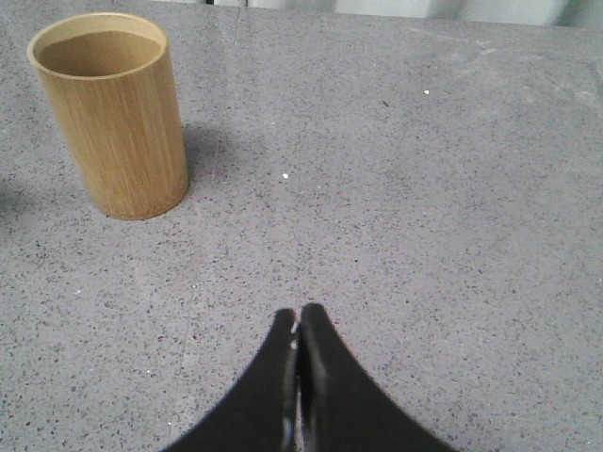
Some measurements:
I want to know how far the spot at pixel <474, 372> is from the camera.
about 30.3 cm

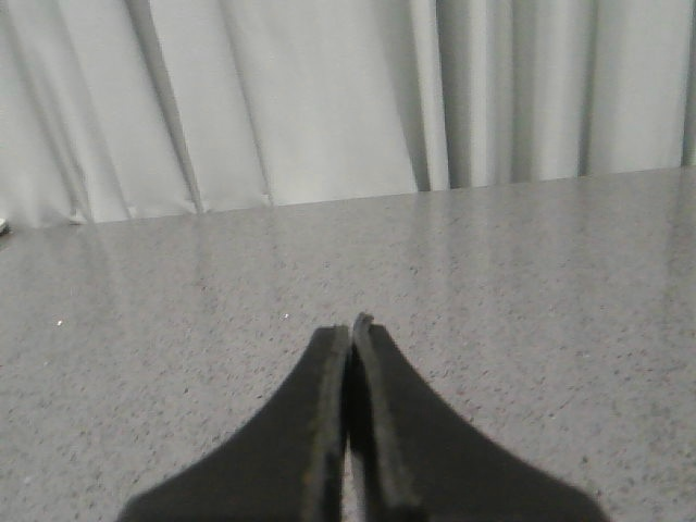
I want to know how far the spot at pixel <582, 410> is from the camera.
about 28.2 cm

